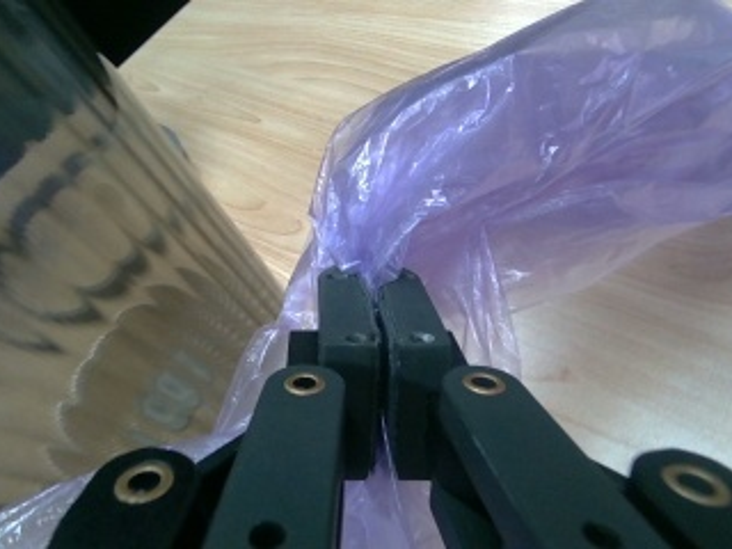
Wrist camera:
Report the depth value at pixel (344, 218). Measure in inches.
~4.8 in
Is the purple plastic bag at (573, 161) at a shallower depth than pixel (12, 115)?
nope
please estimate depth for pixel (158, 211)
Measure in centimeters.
~16.4 cm
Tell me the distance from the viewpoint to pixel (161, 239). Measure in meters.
~0.166 m
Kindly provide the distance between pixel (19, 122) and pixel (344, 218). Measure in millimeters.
~85 mm
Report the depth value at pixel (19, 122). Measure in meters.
~0.116 m
